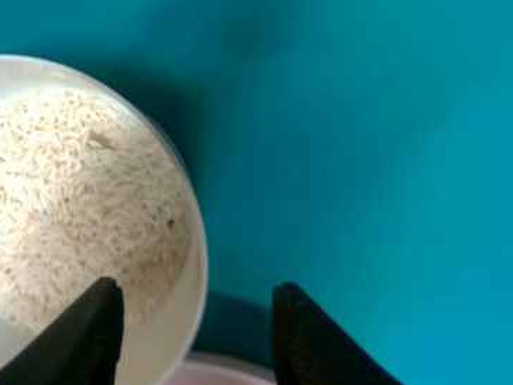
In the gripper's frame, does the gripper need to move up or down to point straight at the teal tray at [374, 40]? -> You'd move up.
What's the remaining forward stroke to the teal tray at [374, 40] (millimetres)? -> 87 millimetres.
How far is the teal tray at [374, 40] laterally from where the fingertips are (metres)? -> Best guess: 0.062 metres right.
